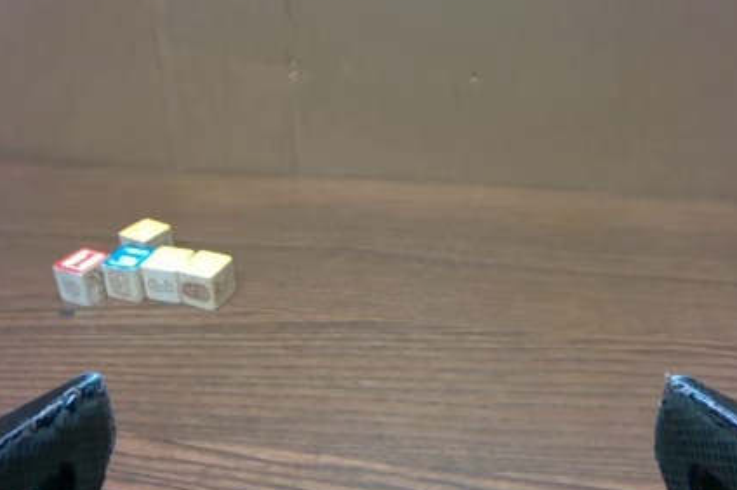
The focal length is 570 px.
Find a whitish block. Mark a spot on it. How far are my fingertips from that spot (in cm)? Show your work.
Where the fingertips would meet: pixel (379, 406), depth: about 9.5 cm
Whitish block: pixel (79, 273), depth: about 41.1 cm
Forward = object depth - fingertip depth = 41.1 - 9.5 = 31.6 cm
Right of the fingertips: about -22.1 cm
Down from the fingertips: about 2.0 cm
Distance = sqrt(forward^2 + right^2 + down^2) = sqrt(31.6^2 + (-22.1)^2 + 2.0^2) = 38.6 cm
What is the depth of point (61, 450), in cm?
8.0
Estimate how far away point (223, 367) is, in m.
0.366
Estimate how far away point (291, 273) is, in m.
0.468
